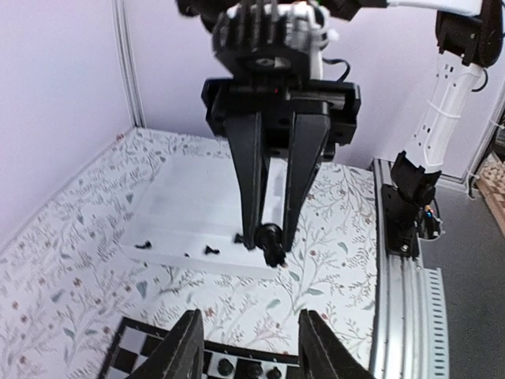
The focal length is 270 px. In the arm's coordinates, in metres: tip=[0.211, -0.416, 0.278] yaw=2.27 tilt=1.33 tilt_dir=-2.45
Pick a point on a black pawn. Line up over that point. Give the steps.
Black pawn: pixel (225, 367)
Where the gripper would land: below the image
Offset right in the image ≈ -0.026 m
Offset up in the image ≈ 0.035 m
Image right, in the arm's axes = (cos(yaw), sin(yaw)) = (cos(2.27), sin(2.27)) = (-0.644, 0.765)
Image up, in the arm's axes = (-sin(yaw), cos(yaw)) = (-0.765, -0.644)
Move = offset right · image right + offset up · image up = -0.026 · (-0.644, 0.765) + 0.035 · (-0.765, -0.644) = (-0.010, -0.042) m
Target = tip + move = (0.211, -0.416) + (-0.010, -0.042) = (0.201, -0.458) m
Distance to move = √((-0.010)² + (-0.042)²) = 0.043 m
Lined up before the move (within 0.02 m)? 0.043 ≥ 0.02, so no
